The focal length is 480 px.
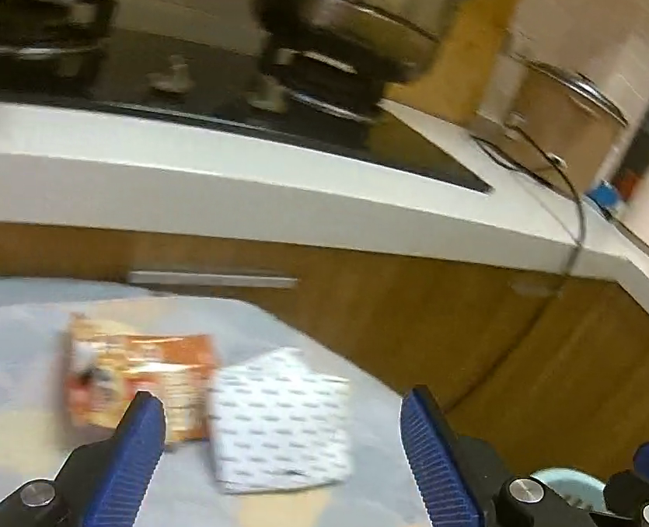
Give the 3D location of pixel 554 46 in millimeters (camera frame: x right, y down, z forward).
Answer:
(659, -612, 1143)

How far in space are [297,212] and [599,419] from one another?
0.763m

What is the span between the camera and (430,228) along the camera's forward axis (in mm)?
450

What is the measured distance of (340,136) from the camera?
48.8cm

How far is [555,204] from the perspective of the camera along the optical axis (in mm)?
784

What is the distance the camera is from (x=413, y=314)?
0.554m

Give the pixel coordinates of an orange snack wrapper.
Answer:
(137,379)

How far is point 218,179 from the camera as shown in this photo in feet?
1.043

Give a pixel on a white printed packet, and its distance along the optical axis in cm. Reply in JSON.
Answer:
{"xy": [281, 434], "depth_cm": 25.0}

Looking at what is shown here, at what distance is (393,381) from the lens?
2.100 feet

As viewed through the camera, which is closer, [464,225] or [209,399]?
[209,399]

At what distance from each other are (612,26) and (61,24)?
4.283 ft

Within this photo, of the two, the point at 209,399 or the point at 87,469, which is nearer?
the point at 87,469

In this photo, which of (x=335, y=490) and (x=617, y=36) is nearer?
(x=335, y=490)

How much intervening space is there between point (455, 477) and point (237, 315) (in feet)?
0.942

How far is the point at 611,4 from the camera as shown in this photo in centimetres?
102.4

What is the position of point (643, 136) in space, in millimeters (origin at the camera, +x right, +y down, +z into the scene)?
(1017, -405, 1232)

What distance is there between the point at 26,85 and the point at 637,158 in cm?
155.5

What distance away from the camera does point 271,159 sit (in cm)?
37.8
